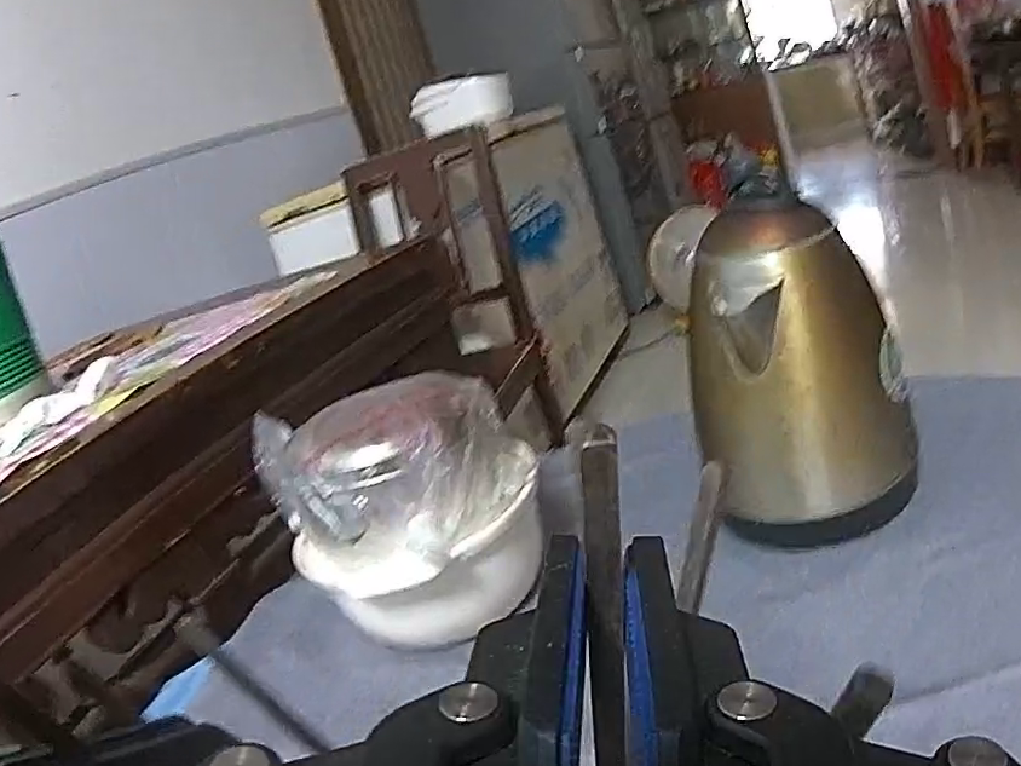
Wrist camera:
Q1. If a pan meant to centre the brass-coloured kettle went the wrong way, which edge of the view would the brass-coloured kettle drift toward, left or right?
A1. Right.

Q2. If this photo were flipped horizontally, which side would the brass-coloured kettle be on, right or left?
A2. Left.

